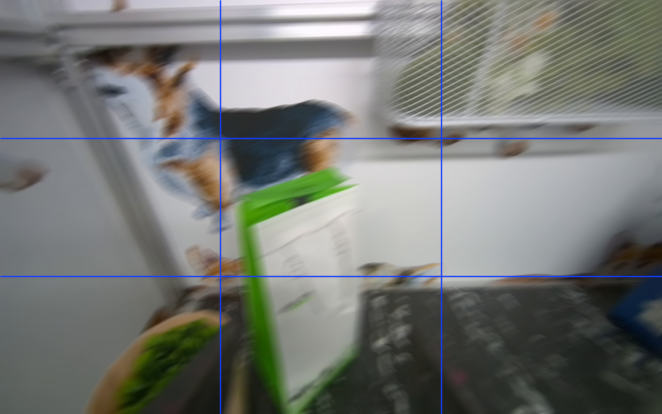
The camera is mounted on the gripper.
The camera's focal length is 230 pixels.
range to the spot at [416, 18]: 180 millimetres
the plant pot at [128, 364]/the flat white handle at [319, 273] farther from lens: the plant pot
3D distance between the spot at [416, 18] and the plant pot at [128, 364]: 418 millimetres
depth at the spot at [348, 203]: 230 millimetres
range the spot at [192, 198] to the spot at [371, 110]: 316 millimetres
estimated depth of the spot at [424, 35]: 184 millimetres
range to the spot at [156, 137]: 342 millimetres
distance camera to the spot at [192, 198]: 389 millimetres
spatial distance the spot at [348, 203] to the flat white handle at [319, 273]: 68 millimetres
